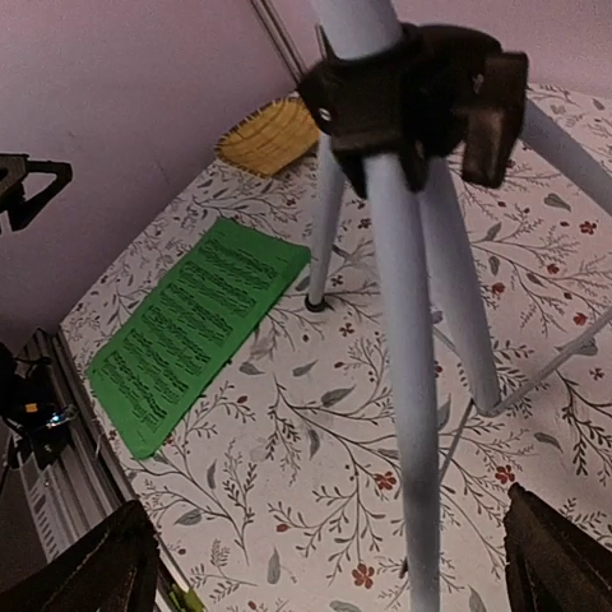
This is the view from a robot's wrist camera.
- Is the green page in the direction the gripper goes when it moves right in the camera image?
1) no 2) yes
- 1
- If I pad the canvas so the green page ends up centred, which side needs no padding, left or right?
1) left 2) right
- 2
